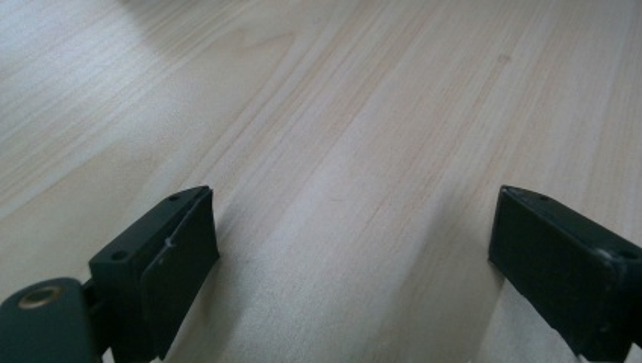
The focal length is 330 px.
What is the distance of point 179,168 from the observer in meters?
0.120

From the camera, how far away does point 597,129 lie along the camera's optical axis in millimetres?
130

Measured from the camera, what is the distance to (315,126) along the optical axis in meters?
0.129

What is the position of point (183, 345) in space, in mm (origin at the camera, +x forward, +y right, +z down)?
(91, -38, 46)

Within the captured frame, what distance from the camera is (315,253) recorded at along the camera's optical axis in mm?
107

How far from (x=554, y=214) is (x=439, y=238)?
4.1cm

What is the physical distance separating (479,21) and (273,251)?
14.6 centimetres

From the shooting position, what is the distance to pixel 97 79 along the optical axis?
13.8 cm

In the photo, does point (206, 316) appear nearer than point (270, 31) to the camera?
Yes

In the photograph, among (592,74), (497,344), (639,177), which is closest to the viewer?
(497,344)

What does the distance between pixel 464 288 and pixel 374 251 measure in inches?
1.17

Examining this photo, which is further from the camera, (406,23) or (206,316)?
(406,23)

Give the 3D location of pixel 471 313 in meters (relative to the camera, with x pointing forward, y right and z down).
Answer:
(0.099, 0.046, 0.040)

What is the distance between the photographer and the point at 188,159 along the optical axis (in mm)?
122

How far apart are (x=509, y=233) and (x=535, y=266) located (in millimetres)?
10

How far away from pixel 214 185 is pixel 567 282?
10.4cm

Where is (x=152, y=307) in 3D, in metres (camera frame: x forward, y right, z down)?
(0.063, -0.033, 0.024)

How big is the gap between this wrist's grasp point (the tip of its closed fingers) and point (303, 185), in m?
0.018

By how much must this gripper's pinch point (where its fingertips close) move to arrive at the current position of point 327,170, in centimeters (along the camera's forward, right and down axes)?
(0.7, -0.7, -1.2)

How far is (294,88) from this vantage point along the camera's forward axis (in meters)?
0.138

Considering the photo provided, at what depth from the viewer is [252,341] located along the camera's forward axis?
0.095 meters

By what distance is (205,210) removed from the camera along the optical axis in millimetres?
85

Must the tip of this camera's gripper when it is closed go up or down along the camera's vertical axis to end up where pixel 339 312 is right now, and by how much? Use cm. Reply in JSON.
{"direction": "down", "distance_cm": 3.2}

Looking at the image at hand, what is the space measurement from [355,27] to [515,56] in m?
0.074

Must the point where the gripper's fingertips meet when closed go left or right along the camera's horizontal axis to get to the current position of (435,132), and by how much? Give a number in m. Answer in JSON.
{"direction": "right", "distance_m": 0.035}

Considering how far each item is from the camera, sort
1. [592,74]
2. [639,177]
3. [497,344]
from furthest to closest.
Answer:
[592,74], [639,177], [497,344]
